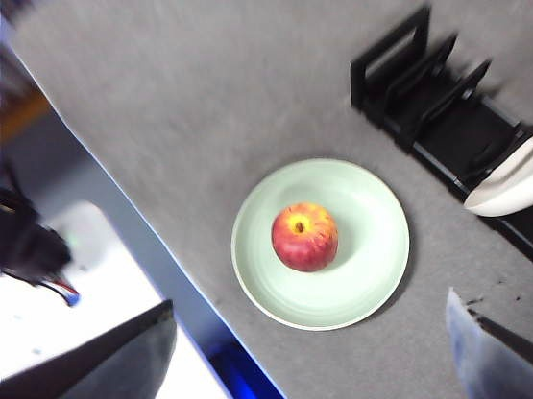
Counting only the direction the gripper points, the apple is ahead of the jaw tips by 29.8 cm.
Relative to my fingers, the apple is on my left.
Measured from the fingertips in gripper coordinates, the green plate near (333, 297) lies 2.2 cm right, 17.2 cm down and 30.3 cm forward.
